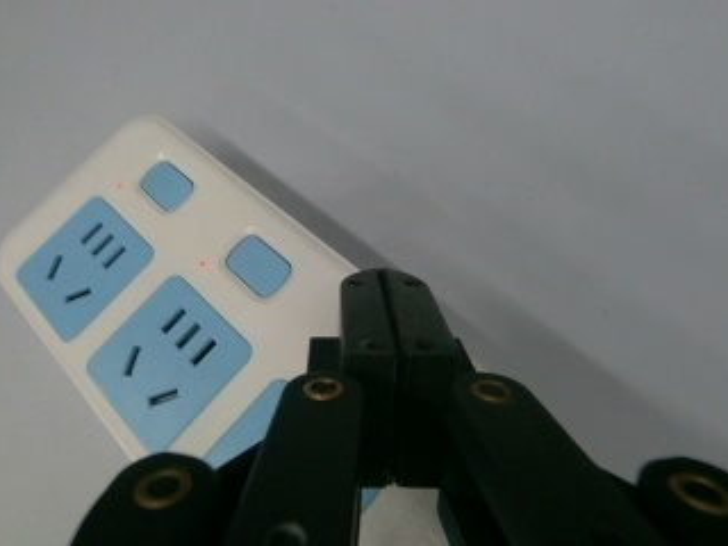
[request] Find the distance between the point at (367, 308) and the camera. Report lengths in millimeters. Write numbers in words.
[reply] Eighty-nine millimetres
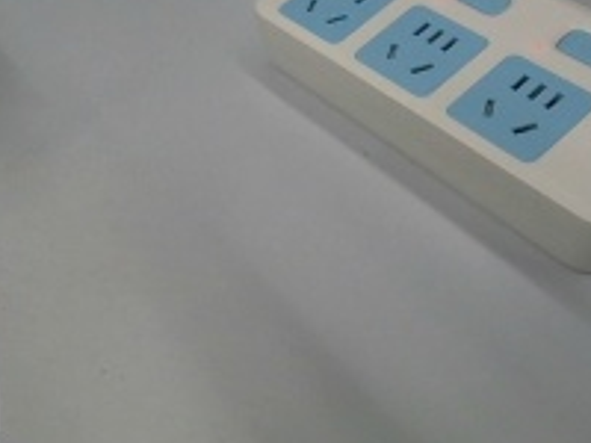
[request] Find the distance between the power strip at (503, 78) and the camera. Report lengths in millimeters. Write numbers in words.
[reply] Two hundred eighteen millimetres
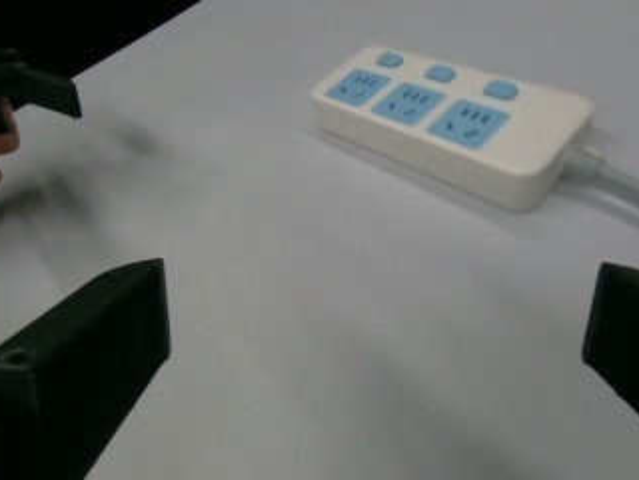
[request] Find the distance between the strip at (452, 121) and the camera. Report lengths in millimeters. Write numbers in words.
[reply] Two hundred thirty-nine millimetres
